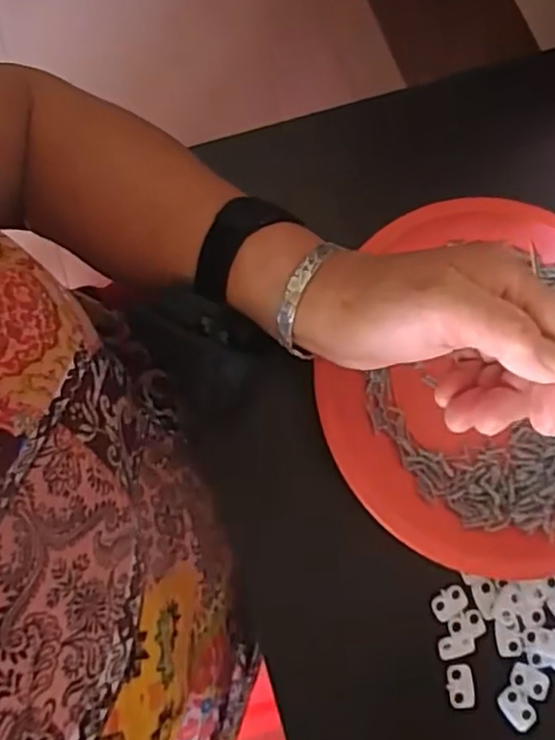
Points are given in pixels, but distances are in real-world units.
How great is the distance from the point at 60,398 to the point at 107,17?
59.89 inches

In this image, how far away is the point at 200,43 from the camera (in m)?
1.561

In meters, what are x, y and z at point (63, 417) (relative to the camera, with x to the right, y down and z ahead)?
(-0.089, 0.016, 0.291)

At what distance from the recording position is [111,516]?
0.991 ft

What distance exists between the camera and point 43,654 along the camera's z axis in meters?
0.254

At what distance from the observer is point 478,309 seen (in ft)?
0.840

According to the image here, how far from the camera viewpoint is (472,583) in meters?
0.389

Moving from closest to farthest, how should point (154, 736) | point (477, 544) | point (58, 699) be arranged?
1. point (58, 699)
2. point (154, 736)
3. point (477, 544)

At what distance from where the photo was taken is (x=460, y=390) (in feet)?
1.044

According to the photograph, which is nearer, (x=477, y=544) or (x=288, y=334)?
(x=288, y=334)

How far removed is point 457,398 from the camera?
31.8 centimetres

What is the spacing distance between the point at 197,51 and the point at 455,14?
0.666 meters

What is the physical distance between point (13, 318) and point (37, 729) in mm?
144

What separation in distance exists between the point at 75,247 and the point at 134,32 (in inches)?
55.67

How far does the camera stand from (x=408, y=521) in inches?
14.62

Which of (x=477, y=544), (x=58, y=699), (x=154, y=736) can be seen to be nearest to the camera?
(x=58, y=699)

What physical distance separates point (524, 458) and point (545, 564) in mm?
53

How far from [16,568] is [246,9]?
1570mm

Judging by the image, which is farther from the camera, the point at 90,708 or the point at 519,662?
the point at 519,662

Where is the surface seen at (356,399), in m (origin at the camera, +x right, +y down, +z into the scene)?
(0.044, 0.012, 0.384)

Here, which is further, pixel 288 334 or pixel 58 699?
pixel 288 334

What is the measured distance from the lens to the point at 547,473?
388 millimetres

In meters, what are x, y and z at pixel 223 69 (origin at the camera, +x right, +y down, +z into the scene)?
(-0.140, -0.781, 1.609)
